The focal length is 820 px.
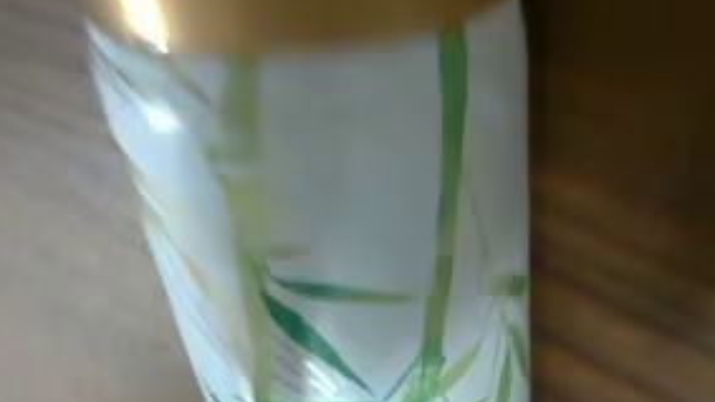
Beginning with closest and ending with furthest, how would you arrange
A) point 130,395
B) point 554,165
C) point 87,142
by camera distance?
1. point 554,165
2. point 87,142
3. point 130,395

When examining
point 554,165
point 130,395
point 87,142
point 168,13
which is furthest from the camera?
point 130,395

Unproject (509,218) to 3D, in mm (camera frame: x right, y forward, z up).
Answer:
(19, 101, -2)

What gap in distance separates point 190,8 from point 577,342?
7.5cm

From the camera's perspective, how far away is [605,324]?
0.118 m

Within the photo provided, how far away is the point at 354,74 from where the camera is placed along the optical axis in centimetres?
8.2

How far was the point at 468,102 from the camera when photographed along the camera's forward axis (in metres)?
0.090

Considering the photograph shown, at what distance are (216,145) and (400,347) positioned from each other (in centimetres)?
3.1

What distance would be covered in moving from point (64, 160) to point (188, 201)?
108 millimetres

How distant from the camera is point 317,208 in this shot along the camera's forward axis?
86 mm

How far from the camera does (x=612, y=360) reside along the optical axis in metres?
0.119

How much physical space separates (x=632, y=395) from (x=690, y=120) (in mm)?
44

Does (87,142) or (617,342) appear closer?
(617,342)

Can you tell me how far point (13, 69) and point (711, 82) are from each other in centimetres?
14.4

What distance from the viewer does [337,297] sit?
0.090 meters

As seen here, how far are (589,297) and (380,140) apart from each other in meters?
0.050

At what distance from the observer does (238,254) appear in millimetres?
89

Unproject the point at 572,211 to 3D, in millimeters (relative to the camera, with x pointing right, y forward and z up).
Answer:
(31, 114, -1)

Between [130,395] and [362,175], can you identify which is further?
[130,395]

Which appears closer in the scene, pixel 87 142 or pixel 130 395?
pixel 87 142

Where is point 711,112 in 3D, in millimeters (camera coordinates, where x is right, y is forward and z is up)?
(44, 98, 11)

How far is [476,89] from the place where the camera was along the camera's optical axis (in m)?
0.090

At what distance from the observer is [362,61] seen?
3.22 inches
